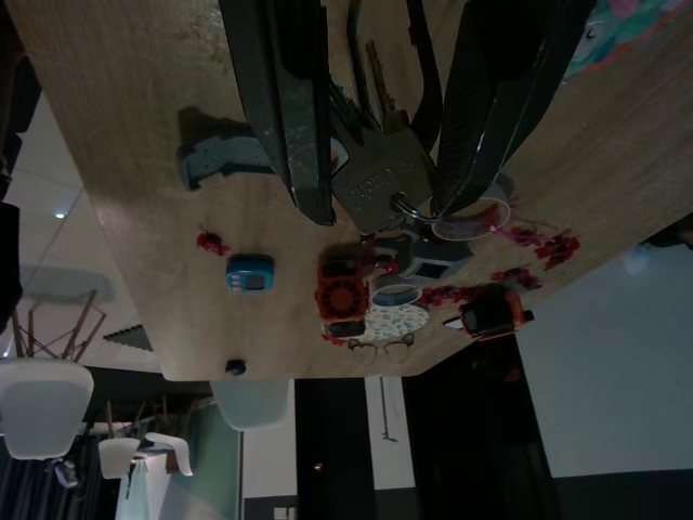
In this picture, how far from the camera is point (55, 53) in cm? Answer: 26.9
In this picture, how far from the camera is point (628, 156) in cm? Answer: 41.3
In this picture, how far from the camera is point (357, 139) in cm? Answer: 9.5
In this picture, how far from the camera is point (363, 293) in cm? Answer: 51.4
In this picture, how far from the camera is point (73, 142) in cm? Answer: 33.3
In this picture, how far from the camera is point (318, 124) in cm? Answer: 7.2
